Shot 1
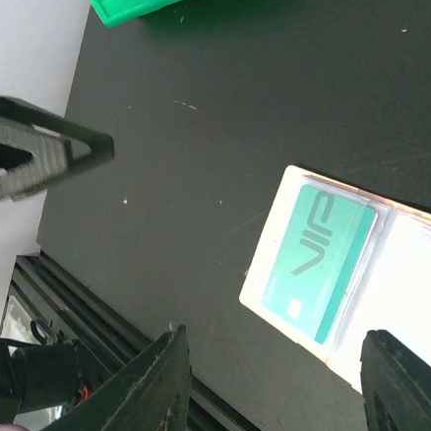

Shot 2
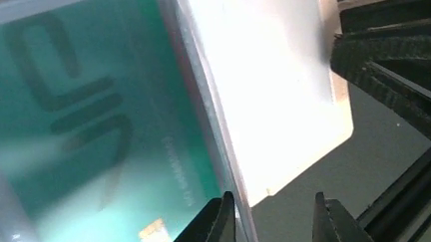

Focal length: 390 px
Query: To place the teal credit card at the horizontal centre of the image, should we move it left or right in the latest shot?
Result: right
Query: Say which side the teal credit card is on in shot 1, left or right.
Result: right
